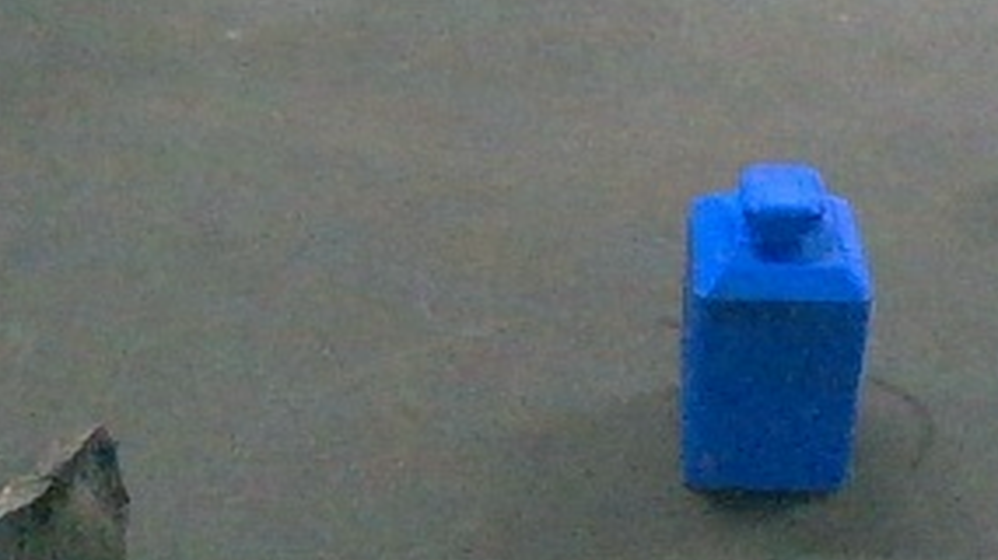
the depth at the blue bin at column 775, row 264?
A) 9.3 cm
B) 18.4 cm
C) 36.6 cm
C
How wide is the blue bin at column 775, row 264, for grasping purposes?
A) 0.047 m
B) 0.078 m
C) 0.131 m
A
